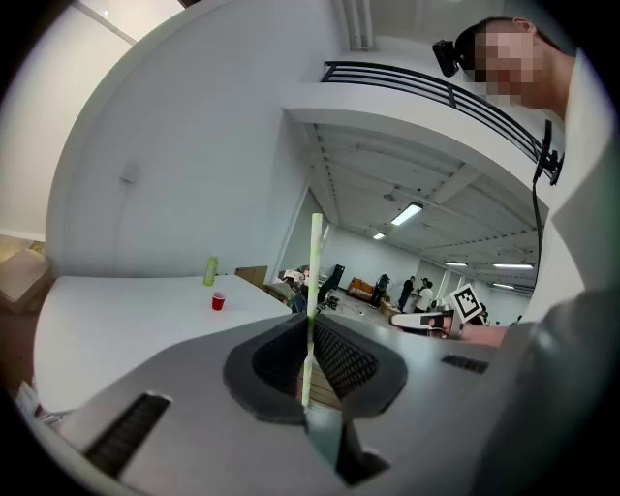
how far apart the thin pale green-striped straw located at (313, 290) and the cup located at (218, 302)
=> Straight line: 0.70 m.
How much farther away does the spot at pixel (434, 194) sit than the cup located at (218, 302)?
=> I'd say 1.12 m.
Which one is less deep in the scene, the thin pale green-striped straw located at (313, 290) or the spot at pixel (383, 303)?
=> The thin pale green-striped straw located at (313, 290) is nearer.
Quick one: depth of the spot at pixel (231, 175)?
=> 0.95 m from the camera.
